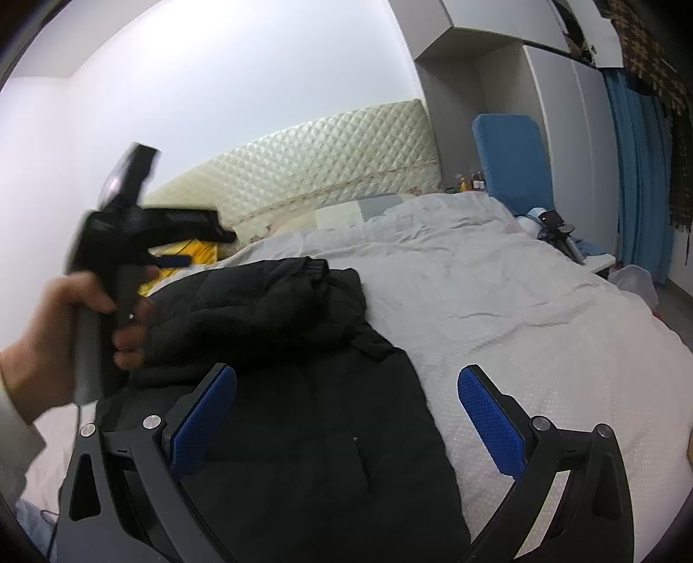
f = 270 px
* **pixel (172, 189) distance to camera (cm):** 115
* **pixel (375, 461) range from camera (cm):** 19
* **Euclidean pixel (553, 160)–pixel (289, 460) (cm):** 133
